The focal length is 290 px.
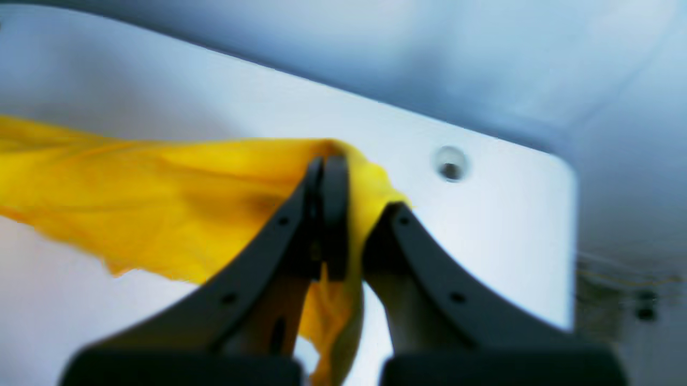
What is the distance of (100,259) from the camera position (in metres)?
0.372

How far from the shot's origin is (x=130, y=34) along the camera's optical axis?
0.486m

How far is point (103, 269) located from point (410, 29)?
1.782 feet

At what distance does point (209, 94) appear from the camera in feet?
1.549

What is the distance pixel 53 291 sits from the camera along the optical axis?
0.356 m

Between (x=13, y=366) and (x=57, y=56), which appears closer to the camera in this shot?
(x=13, y=366)

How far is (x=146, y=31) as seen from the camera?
0.492 m

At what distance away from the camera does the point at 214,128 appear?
1.498 feet

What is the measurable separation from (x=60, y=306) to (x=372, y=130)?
1.585 feet

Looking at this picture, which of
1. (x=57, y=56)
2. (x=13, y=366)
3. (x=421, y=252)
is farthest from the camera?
(x=57, y=56)

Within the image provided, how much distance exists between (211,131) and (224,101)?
0.184 ft

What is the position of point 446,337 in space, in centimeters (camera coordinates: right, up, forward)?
(1.9, -2.7, 5.5)

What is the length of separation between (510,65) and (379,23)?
0.720 feet

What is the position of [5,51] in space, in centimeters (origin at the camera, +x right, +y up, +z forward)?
(-53.1, 22.2, 44.7)

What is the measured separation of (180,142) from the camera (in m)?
0.442

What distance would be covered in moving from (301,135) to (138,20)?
39.3cm

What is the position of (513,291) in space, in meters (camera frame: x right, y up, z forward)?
(0.255, -0.149, 0.442)

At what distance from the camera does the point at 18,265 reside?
35.9 centimetres

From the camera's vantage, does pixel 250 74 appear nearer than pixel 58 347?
No

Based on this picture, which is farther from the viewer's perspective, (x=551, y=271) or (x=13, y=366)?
(x=551, y=271)

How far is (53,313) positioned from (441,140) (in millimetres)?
591

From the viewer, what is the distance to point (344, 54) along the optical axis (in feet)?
1.697

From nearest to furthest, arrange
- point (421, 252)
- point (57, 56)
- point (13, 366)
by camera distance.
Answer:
point (421, 252), point (13, 366), point (57, 56)
